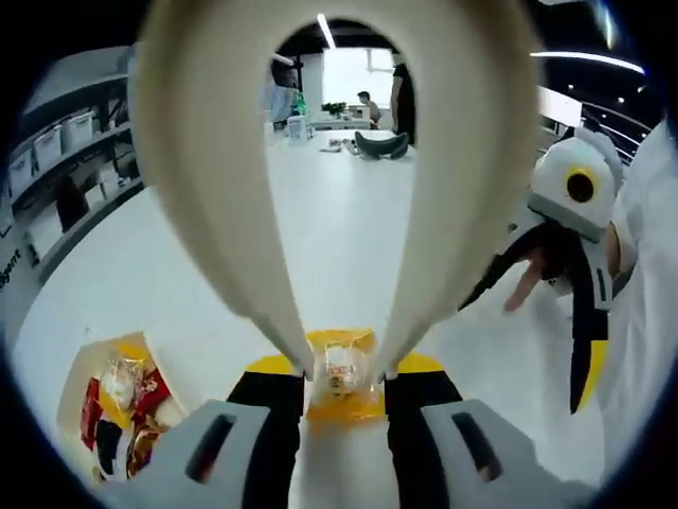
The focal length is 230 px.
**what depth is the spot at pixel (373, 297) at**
Approx. 0.203 m.

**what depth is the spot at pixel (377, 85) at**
Approx. 3.533 m.

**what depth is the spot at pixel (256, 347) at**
Approx. 0.159 m.

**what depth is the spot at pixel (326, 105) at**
Approx. 3.043 m.

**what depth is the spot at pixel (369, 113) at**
Approx. 2.937 m.

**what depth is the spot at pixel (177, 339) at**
Approx. 0.155 m.

